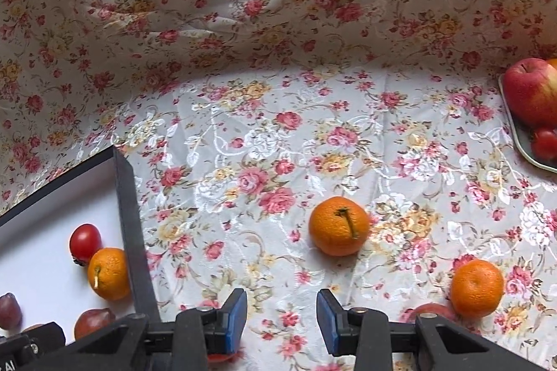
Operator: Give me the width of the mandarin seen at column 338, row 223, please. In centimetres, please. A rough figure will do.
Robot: About 4 cm.
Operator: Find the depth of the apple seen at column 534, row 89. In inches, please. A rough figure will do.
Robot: About 8 in.
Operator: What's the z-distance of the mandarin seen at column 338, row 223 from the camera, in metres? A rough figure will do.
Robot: About 0.21 m.
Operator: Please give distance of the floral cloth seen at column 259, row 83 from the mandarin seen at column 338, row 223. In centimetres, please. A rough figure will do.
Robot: About 20 cm.
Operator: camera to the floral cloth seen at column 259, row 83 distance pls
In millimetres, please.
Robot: About 326 mm.
